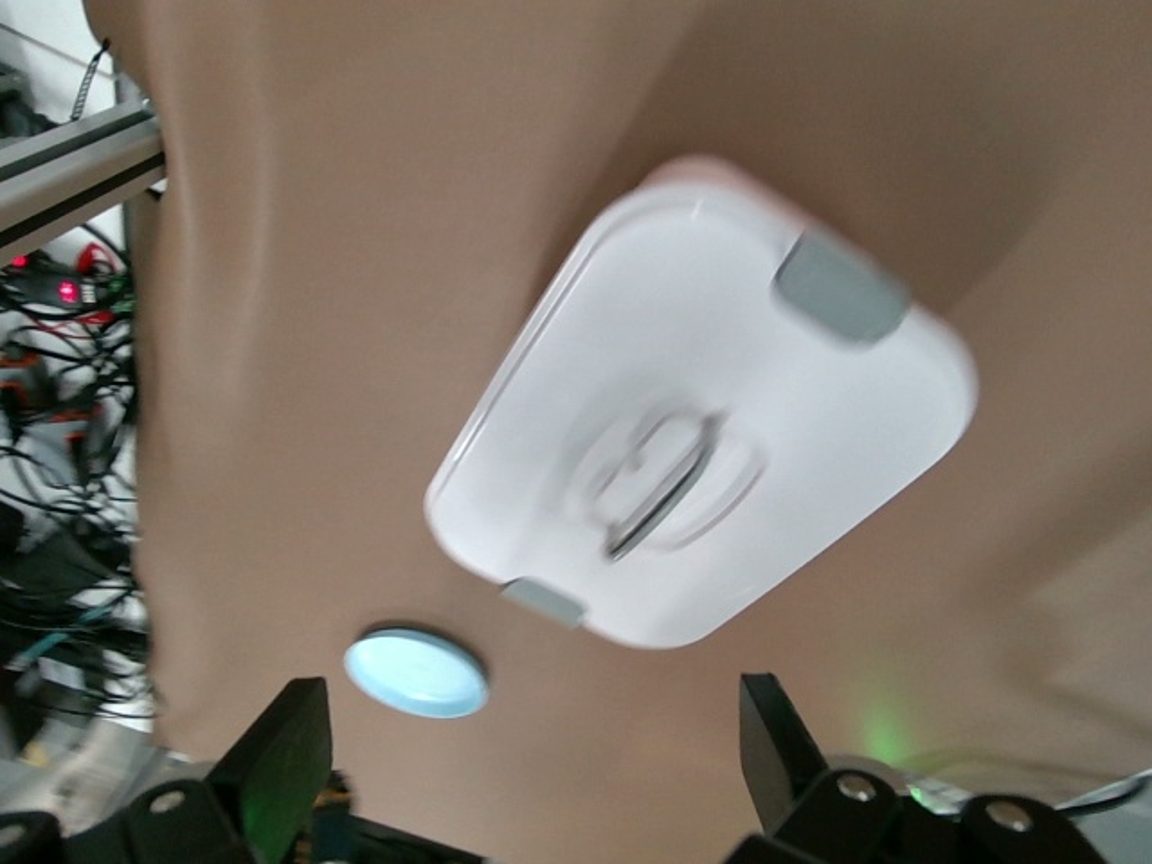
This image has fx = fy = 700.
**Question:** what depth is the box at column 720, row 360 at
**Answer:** about 37.4 centimetres

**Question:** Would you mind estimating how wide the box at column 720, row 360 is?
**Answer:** about 23.8 centimetres

